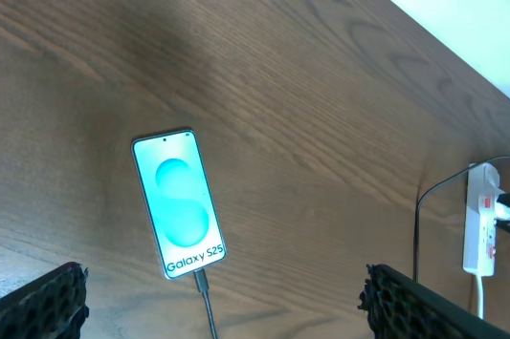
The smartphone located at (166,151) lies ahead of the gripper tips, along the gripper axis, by 22.8 centimetres.
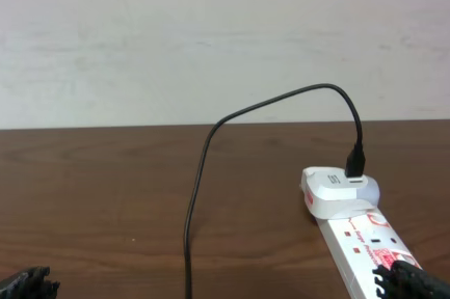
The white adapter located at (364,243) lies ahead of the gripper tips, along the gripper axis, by 17.6 centimetres.
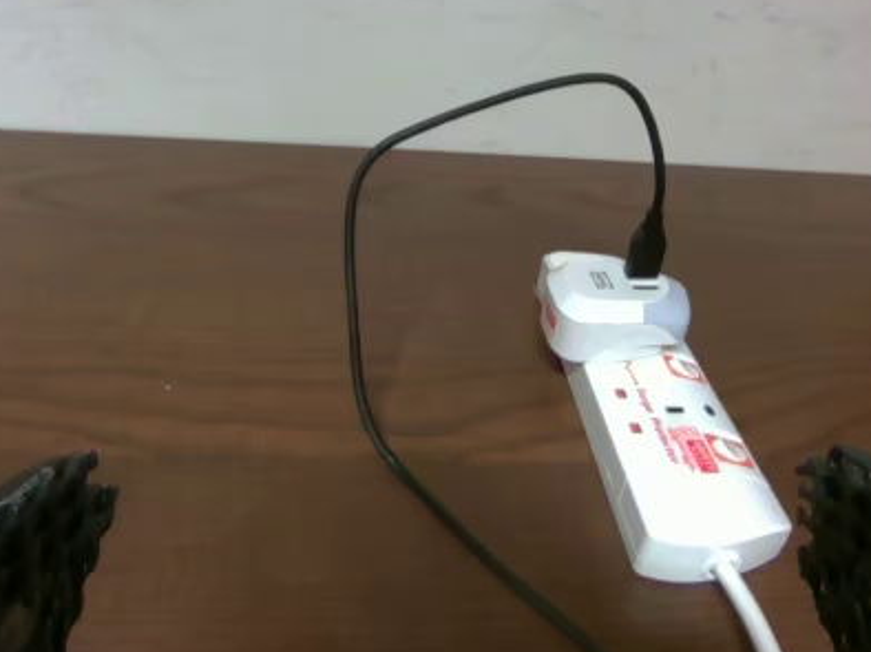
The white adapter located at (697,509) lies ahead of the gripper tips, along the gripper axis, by 13.7 centimetres.
